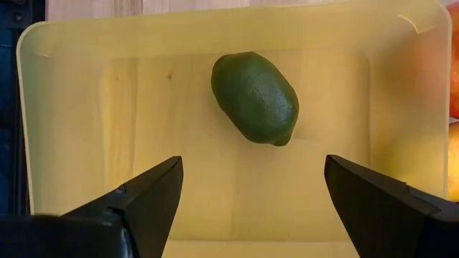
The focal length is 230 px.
(1) alignment move for the yellow tray at <236, 179>? In m, please. Leave out the unit. Use signs: + is right and down.
Solution: -0.004, +0.059
(2) Which ways, and how much each, should the gripper shift so its fingertips land on the green lime at <254, 97>? In m, please. Leave out the unit. Count right and down and forward as positive.
Solution: +0.006, -0.021, +0.057
(3) Where along the depth axis is the yellow tray at <236, 179>, counting from the camera? In m, please. Leave out the unit.
Solution: 0.207
